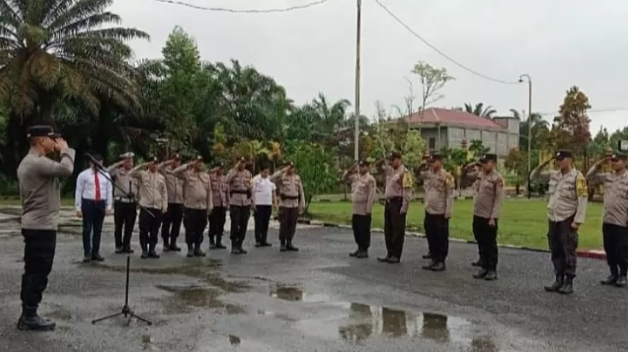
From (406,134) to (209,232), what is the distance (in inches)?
1156

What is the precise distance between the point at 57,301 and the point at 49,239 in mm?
1606

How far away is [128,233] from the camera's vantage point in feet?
39.5

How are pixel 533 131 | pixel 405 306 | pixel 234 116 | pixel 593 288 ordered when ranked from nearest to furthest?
1. pixel 405 306
2. pixel 593 288
3. pixel 234 116
4. pixel 533 131

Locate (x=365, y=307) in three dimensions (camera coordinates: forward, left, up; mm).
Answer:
(8138, -574, -1463)

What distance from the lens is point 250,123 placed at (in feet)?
119

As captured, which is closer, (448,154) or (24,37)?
(24,37)

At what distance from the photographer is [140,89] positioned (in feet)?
102

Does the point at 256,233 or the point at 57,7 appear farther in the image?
the point at 57,7

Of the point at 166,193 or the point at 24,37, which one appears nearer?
the point at 166,193

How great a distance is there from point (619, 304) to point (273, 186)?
24.1ft

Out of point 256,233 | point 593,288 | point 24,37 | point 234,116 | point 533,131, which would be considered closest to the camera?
point 593,288

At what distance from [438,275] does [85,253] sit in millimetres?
5582

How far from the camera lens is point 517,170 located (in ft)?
170

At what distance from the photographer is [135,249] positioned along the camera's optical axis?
43.6ft

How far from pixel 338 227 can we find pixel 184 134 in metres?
15.1

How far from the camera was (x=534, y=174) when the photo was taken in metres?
10.8

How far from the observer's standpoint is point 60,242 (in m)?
14.1

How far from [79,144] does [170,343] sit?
2749 centimetres

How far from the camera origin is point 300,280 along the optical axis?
9.96m

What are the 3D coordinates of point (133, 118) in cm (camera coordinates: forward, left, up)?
(3264, 809, 257)

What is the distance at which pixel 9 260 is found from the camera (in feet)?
37.6

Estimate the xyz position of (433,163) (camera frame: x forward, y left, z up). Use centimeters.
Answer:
(1156, -189, 20)
